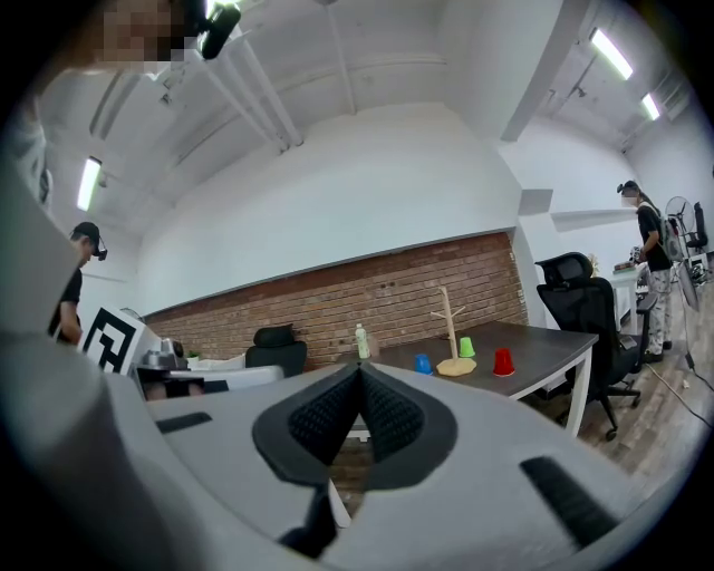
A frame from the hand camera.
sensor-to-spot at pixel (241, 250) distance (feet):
4.4
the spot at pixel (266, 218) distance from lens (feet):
4.4
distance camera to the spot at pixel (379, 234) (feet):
3.8
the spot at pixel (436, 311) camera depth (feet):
3.8
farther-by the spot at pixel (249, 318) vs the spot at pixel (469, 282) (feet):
0.9
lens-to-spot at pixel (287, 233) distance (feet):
4.2
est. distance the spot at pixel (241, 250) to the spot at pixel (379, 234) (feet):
4.1
